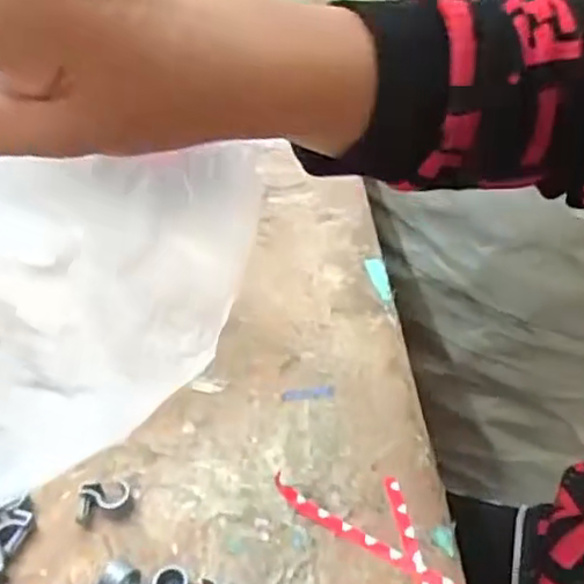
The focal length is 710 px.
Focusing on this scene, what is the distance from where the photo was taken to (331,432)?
37.1cm

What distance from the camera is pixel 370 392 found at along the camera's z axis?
387 millimetres

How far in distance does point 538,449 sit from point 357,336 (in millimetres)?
361

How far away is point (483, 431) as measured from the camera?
70.1 cm

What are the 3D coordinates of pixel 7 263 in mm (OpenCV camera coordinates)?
(-167, -16, 425)

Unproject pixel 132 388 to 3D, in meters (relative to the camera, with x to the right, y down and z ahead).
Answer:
(-0.082, 0.051, 0.371)

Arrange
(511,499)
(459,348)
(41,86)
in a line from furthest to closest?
(511,499)
(459,348)
(41,86)

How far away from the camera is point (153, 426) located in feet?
1.234

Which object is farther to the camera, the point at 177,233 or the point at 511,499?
the point at 511,499

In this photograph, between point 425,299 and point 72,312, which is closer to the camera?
point 72,312

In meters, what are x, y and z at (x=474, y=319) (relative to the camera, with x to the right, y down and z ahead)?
(0.165, 0.025, 0.636)

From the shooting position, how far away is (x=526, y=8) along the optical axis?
11.69 inches

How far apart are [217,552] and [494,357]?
396 mm

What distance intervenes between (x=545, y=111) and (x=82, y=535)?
27.9cm

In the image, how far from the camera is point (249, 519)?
1.091 feet

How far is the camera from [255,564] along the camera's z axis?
12.38 inches

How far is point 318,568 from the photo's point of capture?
31.3 centimetres

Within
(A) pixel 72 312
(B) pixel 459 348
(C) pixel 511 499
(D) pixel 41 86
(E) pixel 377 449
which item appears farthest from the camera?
(C) pixel 511 499

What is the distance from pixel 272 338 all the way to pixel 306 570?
14.9cm

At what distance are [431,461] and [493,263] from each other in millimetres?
286

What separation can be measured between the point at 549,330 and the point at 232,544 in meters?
0.381

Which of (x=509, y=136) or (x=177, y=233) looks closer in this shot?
(x=509, y=136)

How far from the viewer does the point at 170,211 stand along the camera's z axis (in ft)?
1.337
